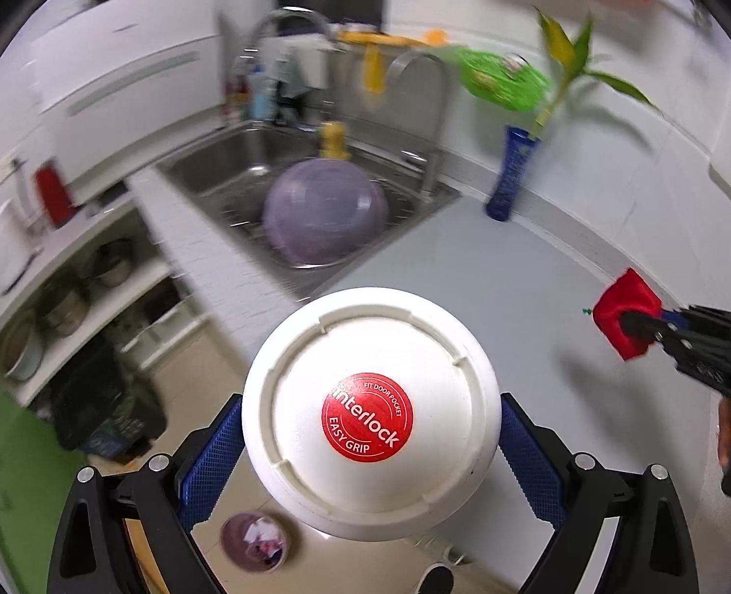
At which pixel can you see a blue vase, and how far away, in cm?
(509,179), 45.7 cm

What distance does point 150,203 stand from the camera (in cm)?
53.7

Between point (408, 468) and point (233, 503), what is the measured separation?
43.81 inches

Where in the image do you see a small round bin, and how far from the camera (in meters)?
[254, 541], 0.709 meters

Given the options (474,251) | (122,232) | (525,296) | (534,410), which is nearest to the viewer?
(534,410)

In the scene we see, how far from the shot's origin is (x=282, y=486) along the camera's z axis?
8.1 cm

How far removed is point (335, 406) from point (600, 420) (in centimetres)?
37.3

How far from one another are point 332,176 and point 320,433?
1.419ft

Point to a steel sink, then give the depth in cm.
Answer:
(212, 162), 79.1 cm

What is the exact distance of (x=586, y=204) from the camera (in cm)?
42.9

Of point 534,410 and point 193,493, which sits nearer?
point 193,493

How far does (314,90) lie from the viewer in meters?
0.72

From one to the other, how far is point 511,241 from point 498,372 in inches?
10.54

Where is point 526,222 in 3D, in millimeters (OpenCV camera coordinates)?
(316, -151, 524)

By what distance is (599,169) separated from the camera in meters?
0.37

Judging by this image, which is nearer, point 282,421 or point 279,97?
point 282,421

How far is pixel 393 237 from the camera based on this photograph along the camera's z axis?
45.5 centimetres

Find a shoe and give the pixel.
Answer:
(430, 590)

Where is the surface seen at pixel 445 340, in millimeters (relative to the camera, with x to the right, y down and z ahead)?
(28, 15, 102)

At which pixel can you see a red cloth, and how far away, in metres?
[623,295], 0.178 metres

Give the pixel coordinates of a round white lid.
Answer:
[369,410]

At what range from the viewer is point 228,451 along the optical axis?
86 millimetres

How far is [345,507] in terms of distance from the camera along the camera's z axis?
82mm
